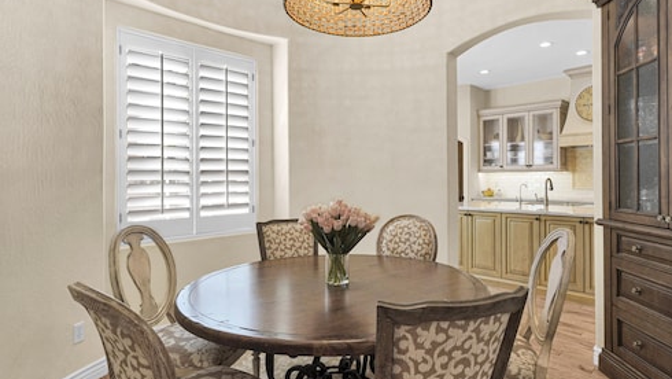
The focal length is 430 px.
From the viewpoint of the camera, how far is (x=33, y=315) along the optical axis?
2.37 m

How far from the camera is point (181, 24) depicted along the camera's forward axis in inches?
133

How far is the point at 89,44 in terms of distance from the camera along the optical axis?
270 cm

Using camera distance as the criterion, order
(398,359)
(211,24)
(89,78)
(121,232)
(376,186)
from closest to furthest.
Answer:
(398,359) → (121,232) → (89,78) → (211,24) → (376,186)

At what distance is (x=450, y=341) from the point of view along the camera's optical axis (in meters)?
1.10

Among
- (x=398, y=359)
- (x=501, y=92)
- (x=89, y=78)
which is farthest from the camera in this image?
(x=501, y=92)

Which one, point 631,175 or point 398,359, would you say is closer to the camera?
point 398,359

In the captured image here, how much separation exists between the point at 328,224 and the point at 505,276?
3.92 metres

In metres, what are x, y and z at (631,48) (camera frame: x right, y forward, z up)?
(1.77, 2.49, 0.84)

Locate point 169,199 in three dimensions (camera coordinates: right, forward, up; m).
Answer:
(-1.28, 3.34, -0.08)

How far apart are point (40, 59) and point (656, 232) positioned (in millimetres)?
3460

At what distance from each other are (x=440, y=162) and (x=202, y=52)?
7.28 feet

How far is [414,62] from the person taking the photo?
3890 millimetres

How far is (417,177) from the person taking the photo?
3.91 metres

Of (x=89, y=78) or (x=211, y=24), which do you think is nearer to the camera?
(x=89, y=78)

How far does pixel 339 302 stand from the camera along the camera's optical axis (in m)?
1.76

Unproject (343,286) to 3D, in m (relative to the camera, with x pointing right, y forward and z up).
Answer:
(0.04, 2.01, -0.45)

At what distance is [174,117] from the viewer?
3.33 metres

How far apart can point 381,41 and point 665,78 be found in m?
2.37

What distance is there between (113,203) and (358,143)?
2.12 metres

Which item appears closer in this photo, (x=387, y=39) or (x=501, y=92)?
(x=387, y=39)

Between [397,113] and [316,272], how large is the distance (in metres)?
2.13

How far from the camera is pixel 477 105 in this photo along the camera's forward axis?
670 cm
